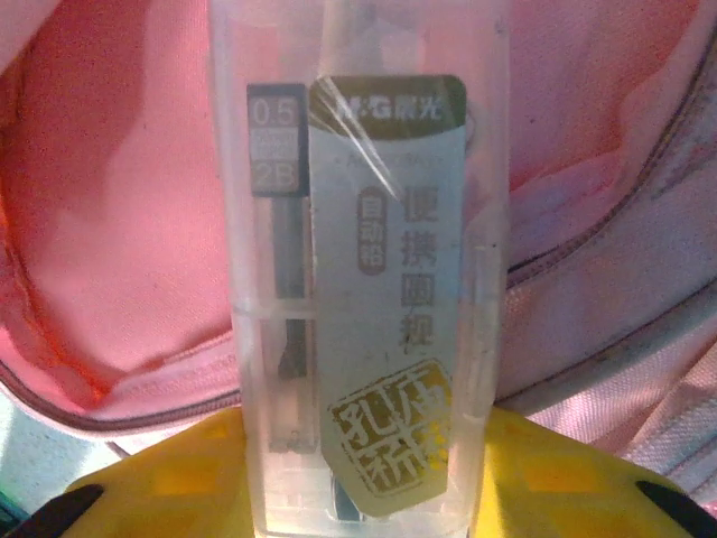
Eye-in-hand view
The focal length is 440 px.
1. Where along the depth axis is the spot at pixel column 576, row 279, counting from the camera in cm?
8.7 cm from the camera.
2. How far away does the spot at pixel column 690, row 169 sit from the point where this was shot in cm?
The camera is 8.0 cm from the spot at pixel column 690, row 169.
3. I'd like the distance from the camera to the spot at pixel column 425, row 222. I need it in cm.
That's 6.5 cm.
